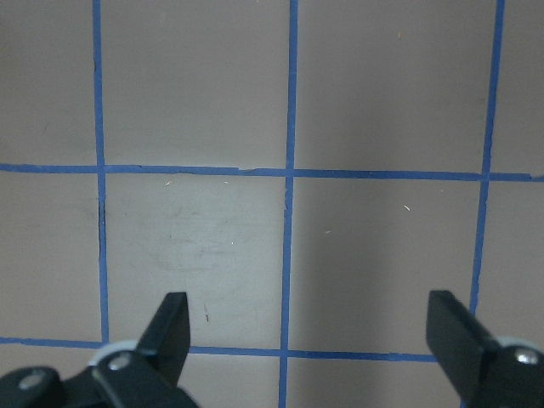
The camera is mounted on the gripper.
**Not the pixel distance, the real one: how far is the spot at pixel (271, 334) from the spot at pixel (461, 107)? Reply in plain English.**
Measured point to point, the spot at pixel (271, 334) and the spot at pixel (461, 107) are 37.0 cm apart.

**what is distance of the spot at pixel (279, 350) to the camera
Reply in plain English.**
The spot at pixel (279, 350) appears at a camera distance of 52.3 cm.

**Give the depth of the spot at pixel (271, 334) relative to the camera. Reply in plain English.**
Seen from the camera, the spot at pixel (271, 334) lies at a depth of 52.1 cm.

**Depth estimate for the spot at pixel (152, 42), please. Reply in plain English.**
The camera sees the spot at pixel (152, 42) at a depth of 48.0 cm.

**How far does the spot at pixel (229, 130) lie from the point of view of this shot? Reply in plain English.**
Measured from the camera, the spot at pixel (229, 130) is 49.0 cm away.

